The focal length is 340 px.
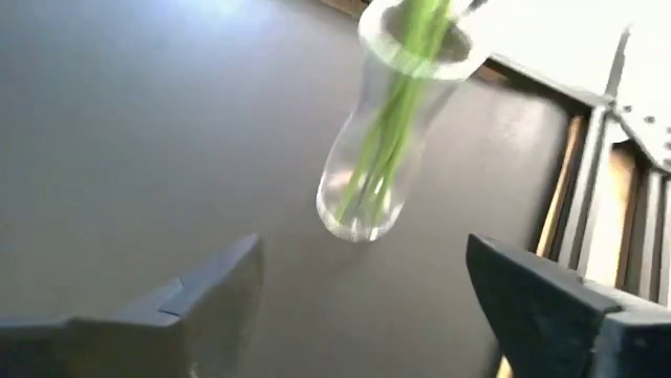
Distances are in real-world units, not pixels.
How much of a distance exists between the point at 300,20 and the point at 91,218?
9.79 inches

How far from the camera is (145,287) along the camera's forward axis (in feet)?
0.673

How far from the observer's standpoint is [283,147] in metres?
0.263

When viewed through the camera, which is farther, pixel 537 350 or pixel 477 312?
pixel 477 312

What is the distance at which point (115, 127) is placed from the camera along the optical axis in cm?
25.4

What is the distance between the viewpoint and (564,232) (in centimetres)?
24.3

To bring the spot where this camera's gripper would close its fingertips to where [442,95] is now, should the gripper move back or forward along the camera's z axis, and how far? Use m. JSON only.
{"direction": "forward", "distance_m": 0.030}

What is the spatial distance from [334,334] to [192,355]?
15.6cm

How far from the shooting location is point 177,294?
66 millimetres

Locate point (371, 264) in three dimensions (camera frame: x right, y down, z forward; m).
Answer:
(0.020, 0.050, 0.229)

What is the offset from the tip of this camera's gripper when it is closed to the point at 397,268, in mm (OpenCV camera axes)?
(27, 34, 120)

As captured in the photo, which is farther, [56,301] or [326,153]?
[326,153]

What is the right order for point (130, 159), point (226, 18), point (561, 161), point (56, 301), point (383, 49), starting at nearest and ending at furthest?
point (383, 49) → point (56, 301) → point (130, 159) → point (561, 161) → point (226, 18)

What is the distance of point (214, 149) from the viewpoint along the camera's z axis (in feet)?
0.836

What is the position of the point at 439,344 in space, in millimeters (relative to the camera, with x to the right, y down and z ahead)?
(61, 96, 210)

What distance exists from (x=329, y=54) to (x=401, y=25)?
19.9cm

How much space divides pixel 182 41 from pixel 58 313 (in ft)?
0.758

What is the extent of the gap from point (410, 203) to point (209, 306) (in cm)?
20.2

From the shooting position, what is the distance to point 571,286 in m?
0.070

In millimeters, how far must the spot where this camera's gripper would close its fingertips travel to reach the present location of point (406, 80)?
66

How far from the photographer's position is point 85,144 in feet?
0.801

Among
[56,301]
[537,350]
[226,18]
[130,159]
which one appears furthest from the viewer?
[226,18]

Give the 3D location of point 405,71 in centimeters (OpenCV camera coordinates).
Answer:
(2.4, -4.4, 12.8)

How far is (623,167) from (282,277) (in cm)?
28.6

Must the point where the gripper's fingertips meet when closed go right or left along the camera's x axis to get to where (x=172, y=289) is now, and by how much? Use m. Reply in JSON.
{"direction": "left", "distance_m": 0.044}

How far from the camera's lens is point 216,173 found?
246mm
